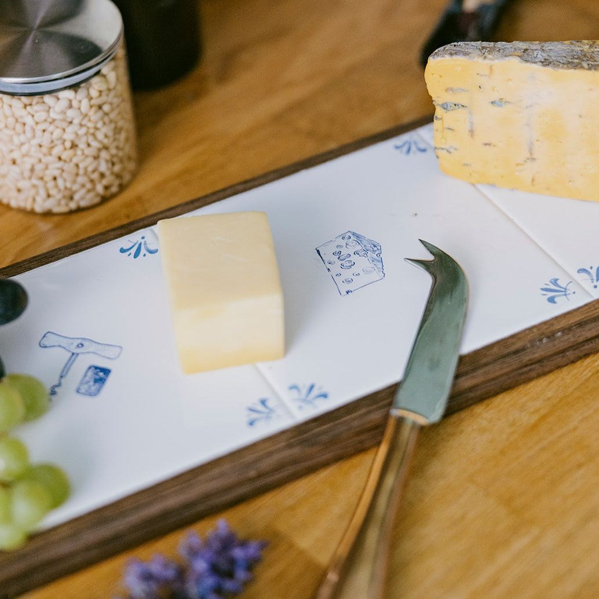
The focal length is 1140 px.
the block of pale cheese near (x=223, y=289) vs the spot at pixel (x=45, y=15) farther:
spot at pixel (x=45, y=15)
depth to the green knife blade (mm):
587
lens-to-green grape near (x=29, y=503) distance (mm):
513
